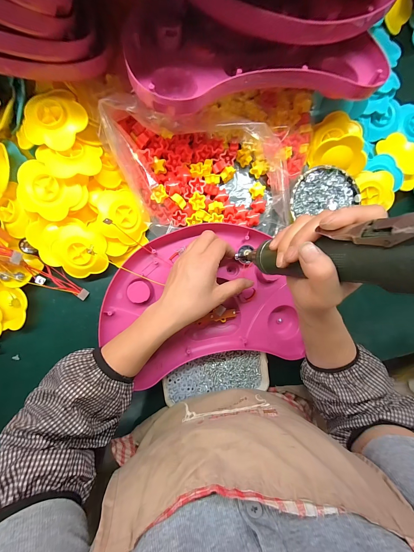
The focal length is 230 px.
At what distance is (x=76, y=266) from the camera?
34.5 cm

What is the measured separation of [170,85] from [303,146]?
0.735ft

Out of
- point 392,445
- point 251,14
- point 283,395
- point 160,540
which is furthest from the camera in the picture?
point 283,395

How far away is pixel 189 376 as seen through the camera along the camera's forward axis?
1.196 ft

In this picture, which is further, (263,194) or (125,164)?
(263,194)

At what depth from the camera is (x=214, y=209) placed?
0.39m

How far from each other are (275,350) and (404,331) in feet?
0.87

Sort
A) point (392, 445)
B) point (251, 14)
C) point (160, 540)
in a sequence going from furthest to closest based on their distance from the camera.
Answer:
point (251, 14) > point (392, 445) > point (160, 540)

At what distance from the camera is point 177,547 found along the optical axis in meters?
0.14

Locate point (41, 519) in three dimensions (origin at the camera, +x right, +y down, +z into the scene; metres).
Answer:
(-0.137, 0.202, 0.168)

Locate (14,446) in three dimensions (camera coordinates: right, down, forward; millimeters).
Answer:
(-190, 169, 206)

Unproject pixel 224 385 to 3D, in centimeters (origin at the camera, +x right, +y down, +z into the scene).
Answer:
(3.0, 18.9, 37.7)

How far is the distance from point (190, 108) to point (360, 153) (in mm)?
268

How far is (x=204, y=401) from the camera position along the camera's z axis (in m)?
0.33

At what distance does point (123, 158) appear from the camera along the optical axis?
0.34 m

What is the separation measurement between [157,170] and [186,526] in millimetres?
411

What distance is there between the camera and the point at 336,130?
1.297 feet

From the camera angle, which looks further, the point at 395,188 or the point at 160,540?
the point at 395,188

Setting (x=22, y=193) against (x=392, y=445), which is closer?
(x=392, y=445)

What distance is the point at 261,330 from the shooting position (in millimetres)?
368

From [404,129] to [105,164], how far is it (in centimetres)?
50.9

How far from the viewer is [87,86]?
1.095 feet

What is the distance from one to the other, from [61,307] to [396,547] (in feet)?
1.47
